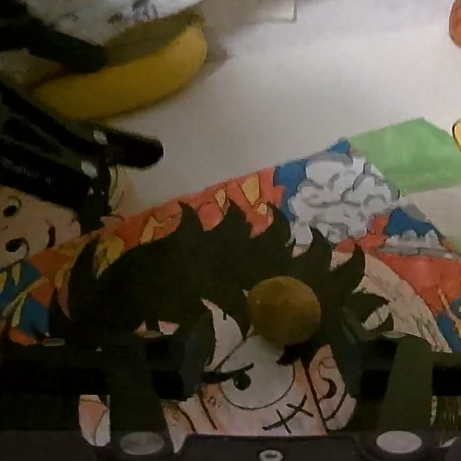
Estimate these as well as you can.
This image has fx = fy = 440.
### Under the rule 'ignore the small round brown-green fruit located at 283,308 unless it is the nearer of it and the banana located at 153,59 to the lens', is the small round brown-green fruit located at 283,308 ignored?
No

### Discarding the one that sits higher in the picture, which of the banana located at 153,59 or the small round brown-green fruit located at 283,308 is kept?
The small round brown-green fruit

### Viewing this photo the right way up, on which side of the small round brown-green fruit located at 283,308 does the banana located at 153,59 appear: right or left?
Left

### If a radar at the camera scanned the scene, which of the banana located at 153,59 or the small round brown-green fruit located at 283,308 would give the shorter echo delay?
The small round brown-green fruit

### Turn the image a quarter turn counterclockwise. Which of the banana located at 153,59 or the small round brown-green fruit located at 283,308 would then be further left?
The banana

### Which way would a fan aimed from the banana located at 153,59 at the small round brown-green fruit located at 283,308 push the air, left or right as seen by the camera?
Right

